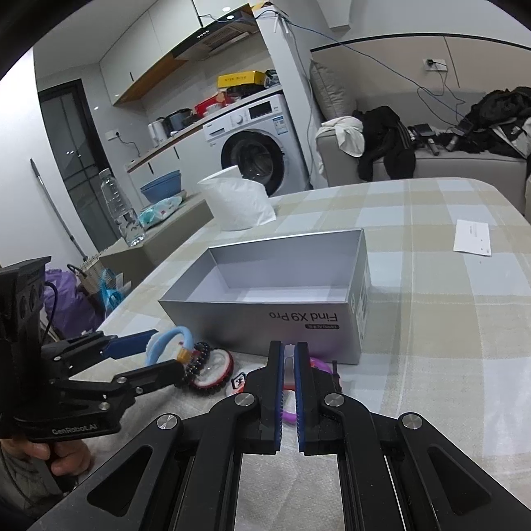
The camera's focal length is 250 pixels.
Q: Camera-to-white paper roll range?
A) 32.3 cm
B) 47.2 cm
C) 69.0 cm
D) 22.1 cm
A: B
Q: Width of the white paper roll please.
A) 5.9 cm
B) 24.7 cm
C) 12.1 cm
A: C
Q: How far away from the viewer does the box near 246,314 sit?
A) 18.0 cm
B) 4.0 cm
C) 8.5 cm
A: A
